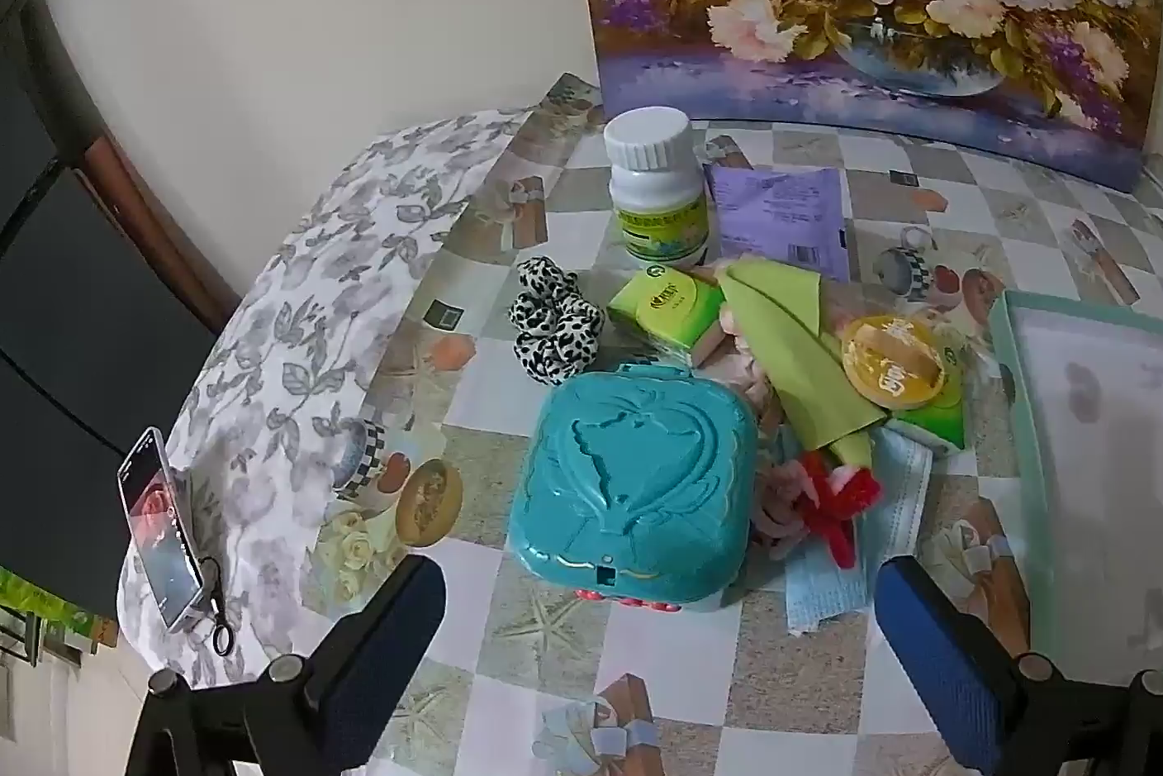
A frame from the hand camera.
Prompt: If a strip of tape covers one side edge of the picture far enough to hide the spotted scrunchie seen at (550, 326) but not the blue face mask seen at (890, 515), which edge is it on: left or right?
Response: left

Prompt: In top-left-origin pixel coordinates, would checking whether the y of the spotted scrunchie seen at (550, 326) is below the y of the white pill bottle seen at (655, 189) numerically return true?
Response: no

